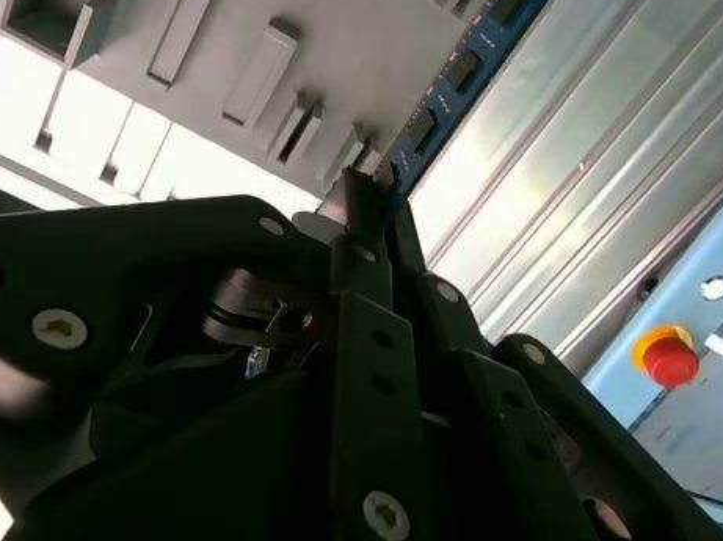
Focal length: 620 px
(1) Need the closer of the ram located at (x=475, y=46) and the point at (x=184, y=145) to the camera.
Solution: The ram located at (x=475, y=46).
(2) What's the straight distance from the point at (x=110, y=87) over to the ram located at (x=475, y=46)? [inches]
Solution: Approx. 9.5 in.
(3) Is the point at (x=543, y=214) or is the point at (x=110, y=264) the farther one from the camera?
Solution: The point at (x=543, y=214).
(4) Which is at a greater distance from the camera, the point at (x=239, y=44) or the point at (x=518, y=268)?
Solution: The point at (x=518, y=268).
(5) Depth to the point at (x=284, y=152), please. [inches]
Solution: Approx. 13.1 in.
